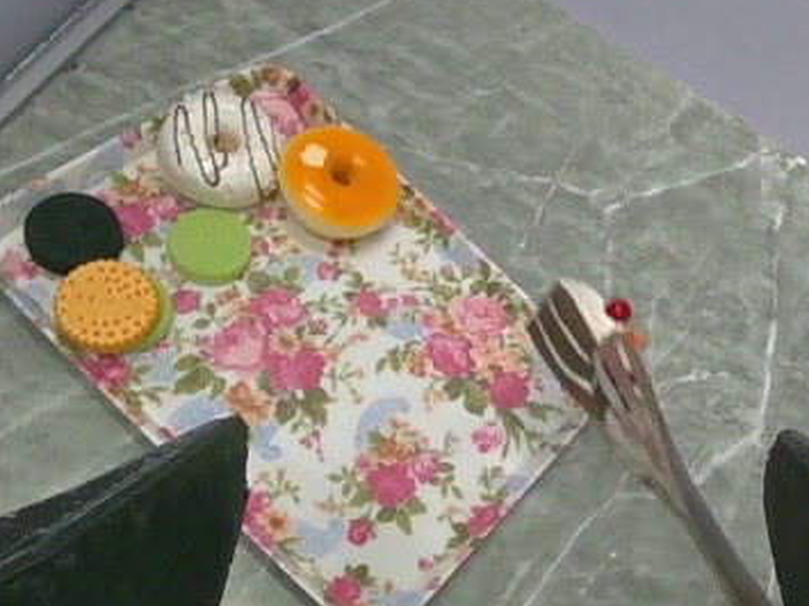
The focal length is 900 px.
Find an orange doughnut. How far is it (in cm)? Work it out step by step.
Position in the image: (338, 174)
Endpoints: (281, 182), (397, 182)
Size in the image = 397 - 281 = 116 px
Real size ≈ 6.7 cm
Depth = focal length × real size / size in the image = 900 × 6.7 / 116 = 52.0 cm
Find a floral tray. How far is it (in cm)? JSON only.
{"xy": [397, 402], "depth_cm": 49.5}
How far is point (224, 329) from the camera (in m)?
0.48
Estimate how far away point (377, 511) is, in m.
0.46
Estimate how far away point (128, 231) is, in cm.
48.0
